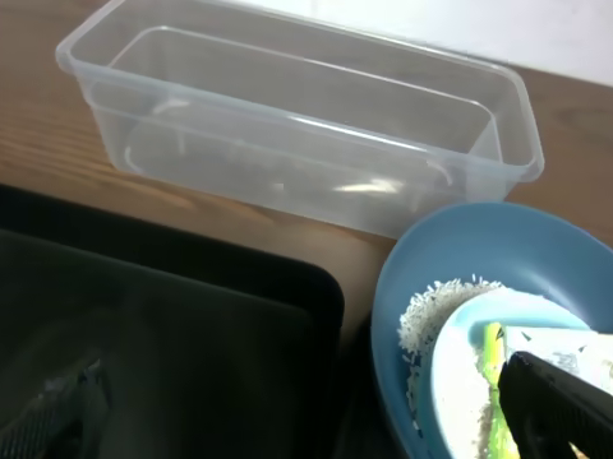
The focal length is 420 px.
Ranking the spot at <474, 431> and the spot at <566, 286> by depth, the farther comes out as the spot at <566, 286>.
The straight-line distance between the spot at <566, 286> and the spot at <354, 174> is seventeen centimetres.
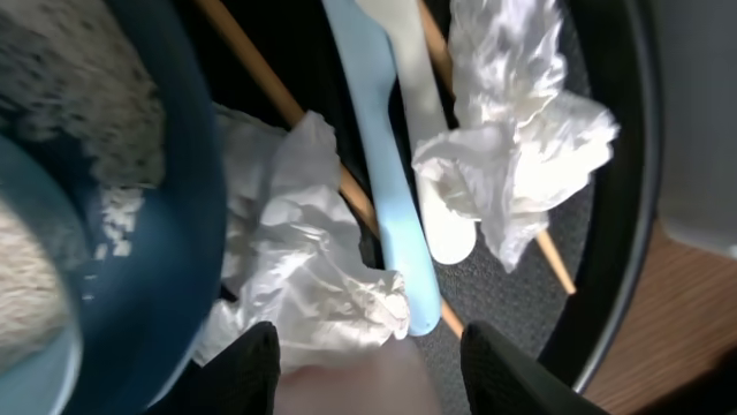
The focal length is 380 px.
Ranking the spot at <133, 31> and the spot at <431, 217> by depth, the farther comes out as the spot at <431, 217>.
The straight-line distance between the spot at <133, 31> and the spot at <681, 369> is thirty-two centimetres.
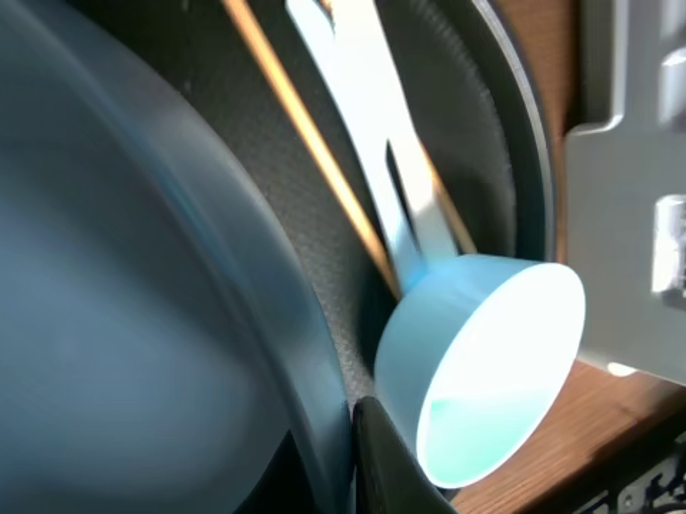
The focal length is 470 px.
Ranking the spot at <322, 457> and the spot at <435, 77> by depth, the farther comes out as the spot at <435, 77>.
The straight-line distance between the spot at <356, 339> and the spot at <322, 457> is seventeen centimetres.
